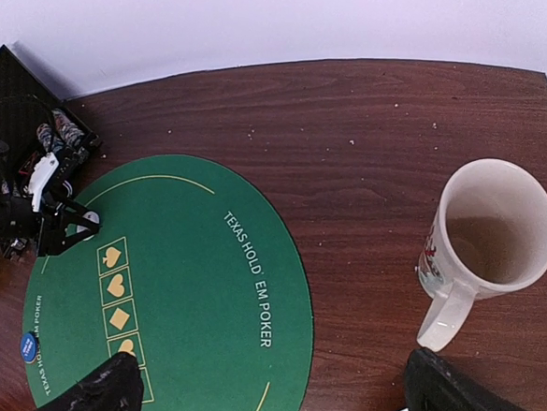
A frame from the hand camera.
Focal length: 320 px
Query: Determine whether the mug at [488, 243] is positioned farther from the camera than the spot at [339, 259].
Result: No
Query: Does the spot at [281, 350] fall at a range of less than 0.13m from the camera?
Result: No
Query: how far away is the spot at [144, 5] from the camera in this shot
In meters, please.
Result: Approximately 0.399m
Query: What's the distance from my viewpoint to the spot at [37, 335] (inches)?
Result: Approximately 14.9in
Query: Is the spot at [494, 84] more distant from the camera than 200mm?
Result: Yes
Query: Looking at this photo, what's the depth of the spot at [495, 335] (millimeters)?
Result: Approximately 247mm
